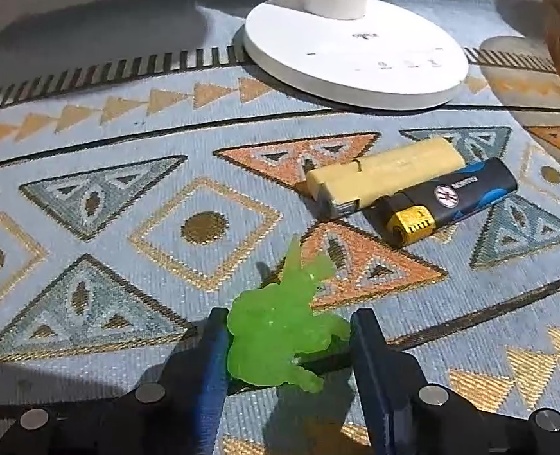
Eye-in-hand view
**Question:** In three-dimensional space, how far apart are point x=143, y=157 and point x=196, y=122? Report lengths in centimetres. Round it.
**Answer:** 4 cm

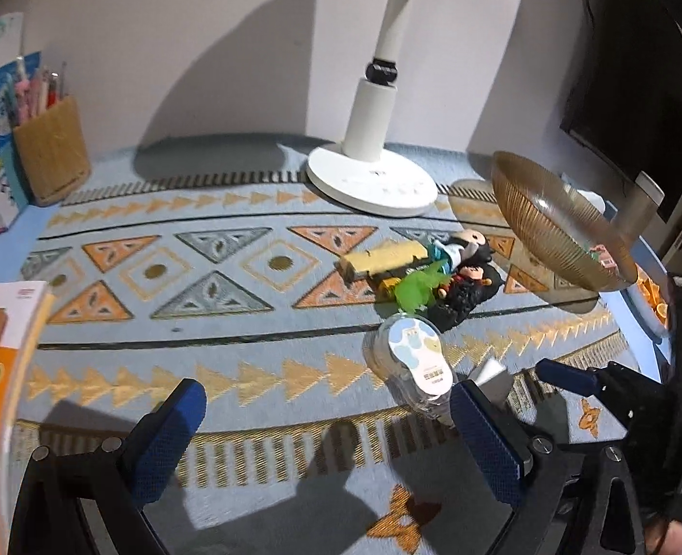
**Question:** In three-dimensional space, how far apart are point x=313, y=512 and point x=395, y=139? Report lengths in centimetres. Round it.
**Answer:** 46 cm

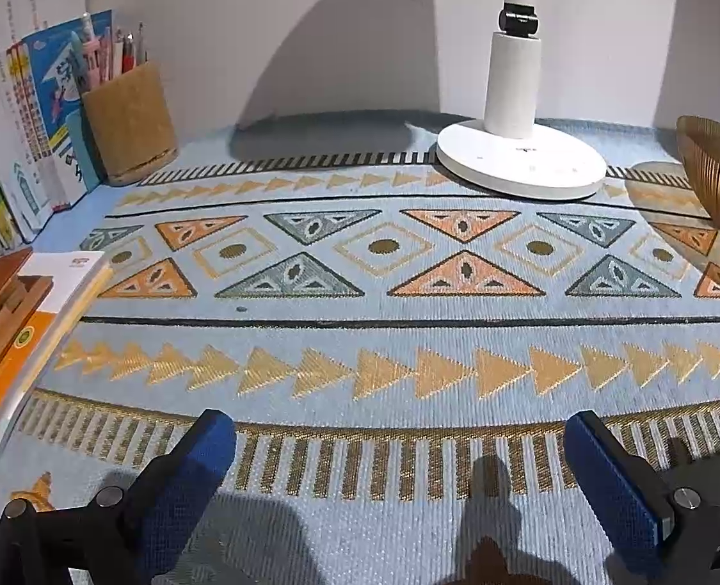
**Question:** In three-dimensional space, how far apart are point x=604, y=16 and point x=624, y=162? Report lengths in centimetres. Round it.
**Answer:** 17 cm

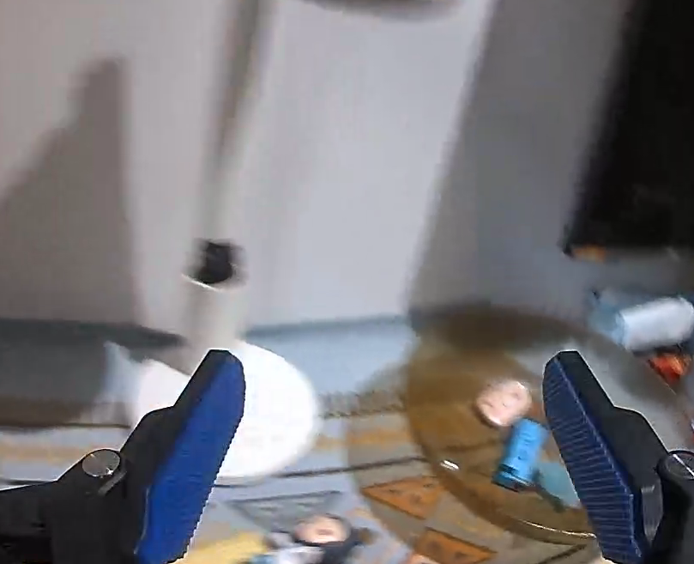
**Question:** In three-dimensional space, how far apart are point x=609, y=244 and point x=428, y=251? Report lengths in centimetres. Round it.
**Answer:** 18 cm

